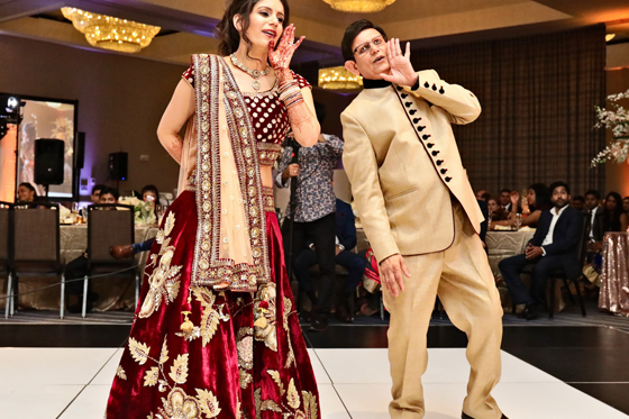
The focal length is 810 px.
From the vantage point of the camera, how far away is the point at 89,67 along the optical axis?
42.0 feet

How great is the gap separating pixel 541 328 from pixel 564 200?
134cm

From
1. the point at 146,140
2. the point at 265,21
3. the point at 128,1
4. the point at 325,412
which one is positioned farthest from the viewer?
the point at 146,140

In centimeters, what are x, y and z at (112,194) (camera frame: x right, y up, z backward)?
(-205, 15, -830)

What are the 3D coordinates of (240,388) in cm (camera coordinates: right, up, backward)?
(-20, -49, -223)

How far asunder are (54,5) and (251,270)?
9.60 metres

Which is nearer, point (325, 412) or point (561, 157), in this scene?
point (325, 412)

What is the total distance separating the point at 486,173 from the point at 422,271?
34.3 feet

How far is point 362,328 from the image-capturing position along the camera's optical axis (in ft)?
19.9

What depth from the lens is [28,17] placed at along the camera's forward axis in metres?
12.0

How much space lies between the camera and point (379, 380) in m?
4.00

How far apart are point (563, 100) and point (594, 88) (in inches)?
19.9

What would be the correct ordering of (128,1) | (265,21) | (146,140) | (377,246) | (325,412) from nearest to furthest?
(265,21) < (377,246) < (325,412) < (128,1) < (146,140)

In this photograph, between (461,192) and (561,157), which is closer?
(461,192)

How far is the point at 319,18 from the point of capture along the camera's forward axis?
41.3ft

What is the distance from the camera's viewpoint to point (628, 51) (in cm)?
1352

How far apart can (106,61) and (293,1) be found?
3.27 meters

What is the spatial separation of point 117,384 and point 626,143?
6.03m

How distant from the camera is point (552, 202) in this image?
715cm

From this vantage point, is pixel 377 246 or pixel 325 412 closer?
pixel 377 246

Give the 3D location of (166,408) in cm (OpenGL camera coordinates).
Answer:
(-39, -52, -216)

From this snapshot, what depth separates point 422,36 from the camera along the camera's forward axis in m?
12.5

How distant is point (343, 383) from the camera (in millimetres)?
3899
